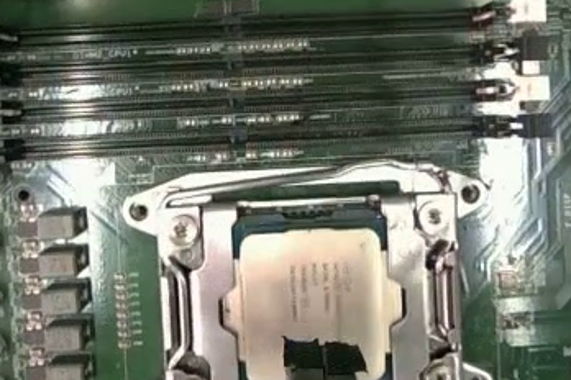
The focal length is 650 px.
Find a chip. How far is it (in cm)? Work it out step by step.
Position in the image: (314, 284)
Edges: (225, 313), (400, 300)
Size in pixels = sqrt((400 - 225)^2 + (313 - 300)^2) = 175 px
True size: about 4.9 cm
Depth = focal length * true size / size in pixels = 650 * 4.9 / 175 = 18.2 cm
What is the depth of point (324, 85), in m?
0.185
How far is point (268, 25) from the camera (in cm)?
18.4
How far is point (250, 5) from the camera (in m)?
0.185
